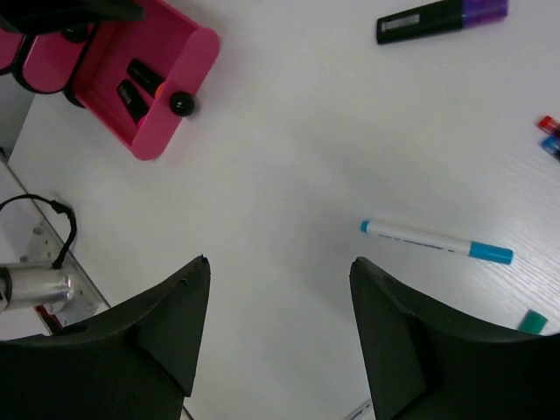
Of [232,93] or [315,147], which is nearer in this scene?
[315,147]

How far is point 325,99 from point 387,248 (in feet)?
0.530

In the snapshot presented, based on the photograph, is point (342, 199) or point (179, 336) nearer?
point (179, 336)

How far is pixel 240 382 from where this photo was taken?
0.381 meters

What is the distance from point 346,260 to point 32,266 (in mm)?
457

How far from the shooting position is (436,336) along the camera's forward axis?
0.221 feet

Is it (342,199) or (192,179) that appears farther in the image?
(192,179)

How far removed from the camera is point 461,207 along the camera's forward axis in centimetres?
28.8

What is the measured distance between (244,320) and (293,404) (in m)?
0.099

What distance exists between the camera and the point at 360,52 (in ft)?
1.103

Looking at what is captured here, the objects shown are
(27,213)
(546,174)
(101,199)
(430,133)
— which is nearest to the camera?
(546,174)

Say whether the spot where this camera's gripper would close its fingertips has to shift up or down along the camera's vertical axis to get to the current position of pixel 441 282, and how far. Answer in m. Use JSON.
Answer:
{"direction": "down", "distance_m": 0.036}

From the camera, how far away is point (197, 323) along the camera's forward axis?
12.6cm

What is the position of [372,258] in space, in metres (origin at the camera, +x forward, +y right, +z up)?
(0.321, 0.080, -0.041)

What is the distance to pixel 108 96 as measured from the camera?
49.5 centimetres

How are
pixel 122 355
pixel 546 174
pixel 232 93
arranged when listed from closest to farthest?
1. pixel 122 355
2. pixel 546 174
3. pixel 232 93

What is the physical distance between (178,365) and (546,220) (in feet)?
0.930

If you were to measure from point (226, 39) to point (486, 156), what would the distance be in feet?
1.041

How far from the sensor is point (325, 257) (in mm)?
342

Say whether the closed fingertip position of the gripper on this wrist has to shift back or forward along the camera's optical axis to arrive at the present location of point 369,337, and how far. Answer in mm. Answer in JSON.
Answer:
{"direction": "back", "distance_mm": 30}

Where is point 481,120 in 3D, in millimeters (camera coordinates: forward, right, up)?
(285, 163, 79)

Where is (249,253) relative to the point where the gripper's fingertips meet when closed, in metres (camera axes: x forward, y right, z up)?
(0.235, -0.038, -0.022)

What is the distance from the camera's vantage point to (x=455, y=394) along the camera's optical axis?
61 mm

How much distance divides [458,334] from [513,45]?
30.5 centimetres

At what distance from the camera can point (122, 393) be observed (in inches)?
2.70

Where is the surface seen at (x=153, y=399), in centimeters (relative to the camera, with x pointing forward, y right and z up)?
(8.4, -3.3, -4.6)

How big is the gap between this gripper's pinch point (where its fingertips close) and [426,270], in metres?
0.197
